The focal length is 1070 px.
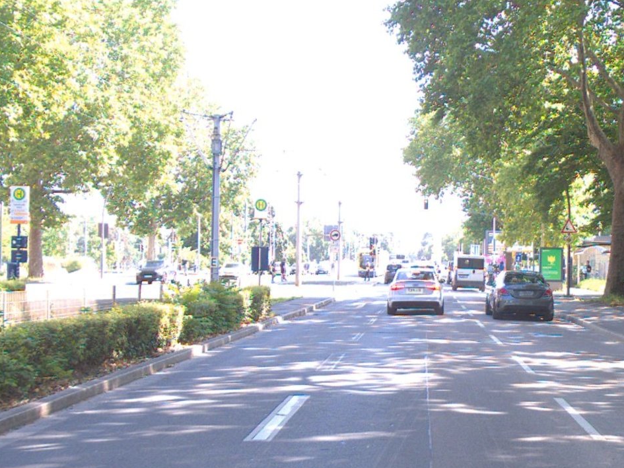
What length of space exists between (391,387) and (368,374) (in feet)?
5.93

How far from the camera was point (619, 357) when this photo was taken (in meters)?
18.9

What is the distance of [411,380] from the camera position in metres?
14.3

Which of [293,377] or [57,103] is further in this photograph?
[57,103]

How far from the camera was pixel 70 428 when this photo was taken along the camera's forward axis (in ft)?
35.3

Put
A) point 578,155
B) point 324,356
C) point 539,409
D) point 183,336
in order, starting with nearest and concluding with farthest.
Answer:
point 539,409 → point 324,356 → point 183,336 → point 578,155

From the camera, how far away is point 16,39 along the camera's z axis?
41347 millimetres

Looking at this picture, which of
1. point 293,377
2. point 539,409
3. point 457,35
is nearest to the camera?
point 539,409

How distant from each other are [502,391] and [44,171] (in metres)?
49.9

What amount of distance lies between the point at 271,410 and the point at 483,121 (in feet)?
97.4

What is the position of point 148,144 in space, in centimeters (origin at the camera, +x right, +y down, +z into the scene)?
(-966, -511, 6584)

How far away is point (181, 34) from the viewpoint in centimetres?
6723

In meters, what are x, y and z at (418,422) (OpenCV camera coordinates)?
(1.04, 1.76, 10.33)

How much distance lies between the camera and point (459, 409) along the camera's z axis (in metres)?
11.2

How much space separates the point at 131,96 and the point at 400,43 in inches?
1024

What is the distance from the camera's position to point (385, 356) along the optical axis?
719 inches

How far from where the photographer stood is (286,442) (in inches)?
373

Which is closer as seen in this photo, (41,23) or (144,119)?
(41,23)

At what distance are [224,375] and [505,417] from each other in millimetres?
5859

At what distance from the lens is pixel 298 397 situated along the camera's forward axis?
12680mm

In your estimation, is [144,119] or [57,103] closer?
[57,103]

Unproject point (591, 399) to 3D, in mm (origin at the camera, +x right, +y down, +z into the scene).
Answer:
(3359, 1901, 12517)

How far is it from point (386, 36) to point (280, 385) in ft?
94.0
